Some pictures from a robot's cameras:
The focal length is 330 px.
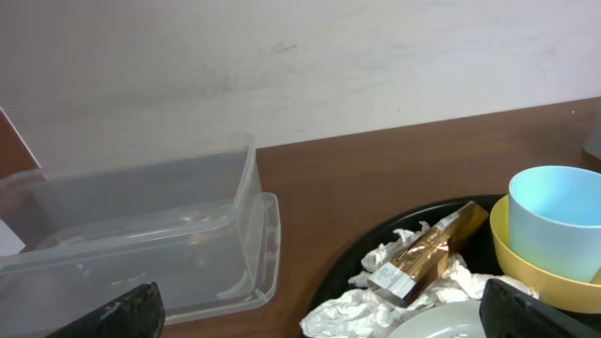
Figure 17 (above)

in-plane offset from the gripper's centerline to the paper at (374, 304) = right 4 cm, then down 13 cm
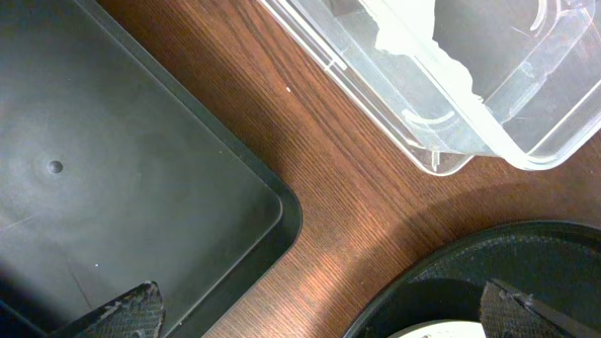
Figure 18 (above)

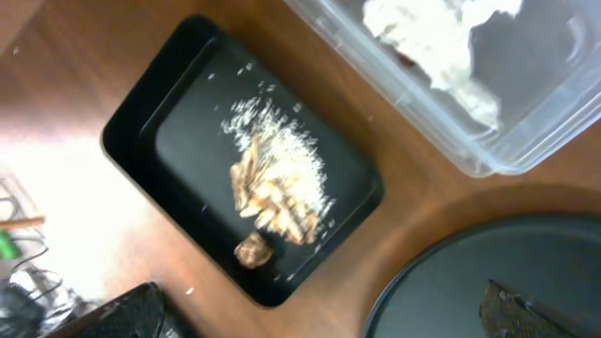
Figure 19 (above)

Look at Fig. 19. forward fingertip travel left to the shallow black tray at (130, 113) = 29 cm
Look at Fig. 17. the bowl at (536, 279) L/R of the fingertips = right
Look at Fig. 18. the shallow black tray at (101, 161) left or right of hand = left
